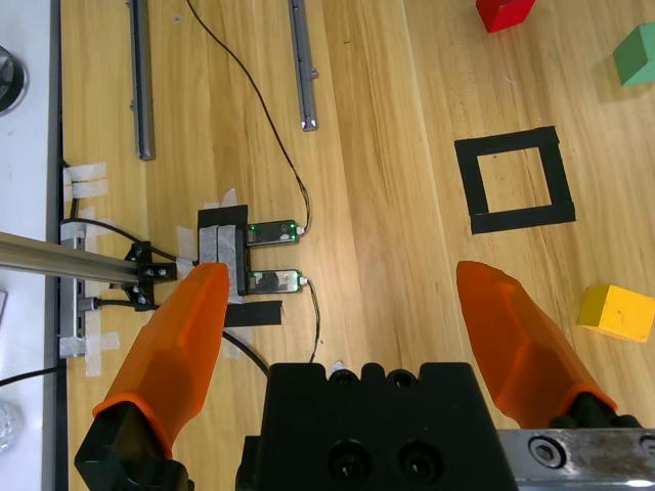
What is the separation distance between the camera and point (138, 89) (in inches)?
18.11

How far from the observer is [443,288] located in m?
0.40

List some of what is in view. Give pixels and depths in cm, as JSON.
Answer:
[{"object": "square", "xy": [517, 182], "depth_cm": 40.8}]

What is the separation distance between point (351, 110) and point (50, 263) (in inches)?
12.53

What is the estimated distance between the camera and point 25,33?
0.50m

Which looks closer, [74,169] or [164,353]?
[164,353]

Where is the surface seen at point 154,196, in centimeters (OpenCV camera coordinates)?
(-19.5, -6.4, 44.9)

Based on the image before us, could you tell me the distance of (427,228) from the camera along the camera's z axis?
1.348 feet

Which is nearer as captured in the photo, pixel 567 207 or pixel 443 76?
pixel 567 207

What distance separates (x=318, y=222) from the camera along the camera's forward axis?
0.42m

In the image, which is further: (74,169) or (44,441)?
(74,169)

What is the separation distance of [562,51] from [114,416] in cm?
51.6

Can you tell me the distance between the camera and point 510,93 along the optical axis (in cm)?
42.2

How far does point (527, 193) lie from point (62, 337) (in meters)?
0.52

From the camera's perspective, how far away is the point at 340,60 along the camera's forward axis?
0.45 m

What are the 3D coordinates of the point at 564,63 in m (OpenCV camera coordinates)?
(0.252, -0.202, 0.421)

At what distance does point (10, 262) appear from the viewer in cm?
25.8

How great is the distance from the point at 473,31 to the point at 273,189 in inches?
11.06
